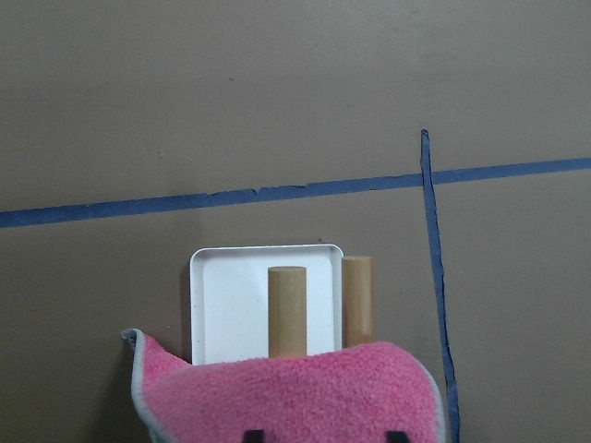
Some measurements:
- How far off is the spot at (127, 175) from whoever took this picture, in millimetres? Reply in plain English.
- Maybe 281mm.
- How far from the camera would you say the spot at (253, 341) is, in millimetres? Reply in plain English.
- Depth: 297mm.
- Tell me the distance between the camera and the spot at (12, 101). [millimetres] Reply in plain English.
- About 265mm from the camera.
- From the camera's point of view, which is nearer: the spot at (191, 99) or the spot at (484, 59)? Reply in plain English.
- The spot at (191, 99) is the nearer one.
- Find the depth of the spot at (51, 392). [millimetres] Reply in plain English.
- It's roughly 268mm from the lens.
- The spot at (67, 219) is how far from the camera, in millimetres? Reply in plain English.
- Maybe 271mm.
